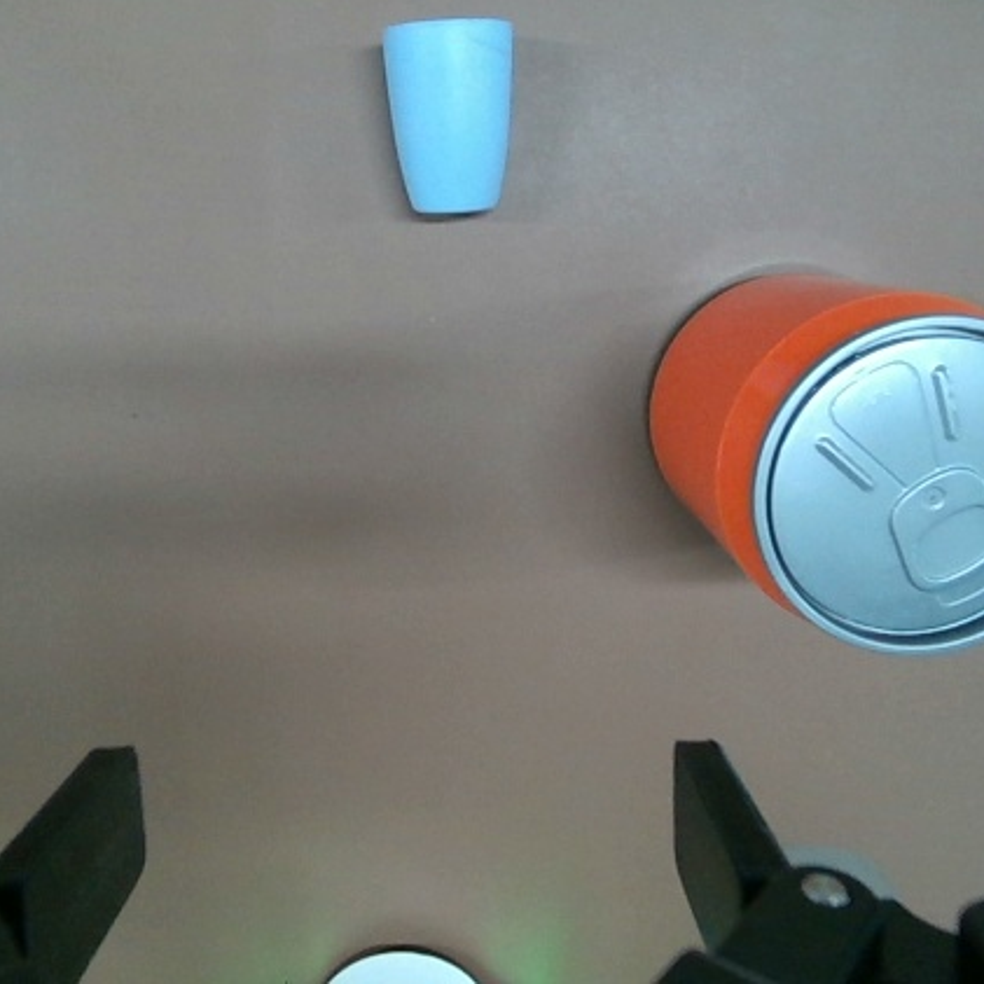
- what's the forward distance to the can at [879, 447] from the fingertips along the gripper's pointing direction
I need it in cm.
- Something like 25.4 centimeters.
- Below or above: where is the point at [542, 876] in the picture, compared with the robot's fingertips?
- The point at [542, 876] appears below the robot's fingertips in the picture.
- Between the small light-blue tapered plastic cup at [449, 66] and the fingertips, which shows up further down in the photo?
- The fingertips are further down in the photo.
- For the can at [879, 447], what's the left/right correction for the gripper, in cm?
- 20.3 centimeters right to line up with the can at [879, 447].
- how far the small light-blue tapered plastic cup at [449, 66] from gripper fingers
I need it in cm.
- I estimate 43.0 centimeters.
